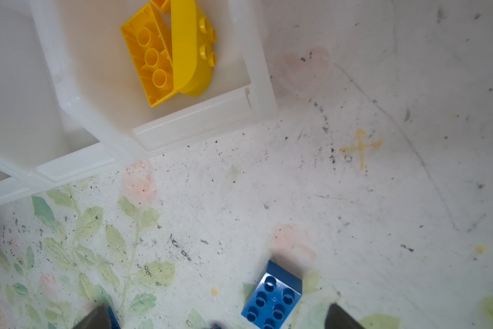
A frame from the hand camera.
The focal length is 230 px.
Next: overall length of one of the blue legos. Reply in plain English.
Maybe 0.051 metres.
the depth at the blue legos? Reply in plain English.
0.185 metres from the camera.
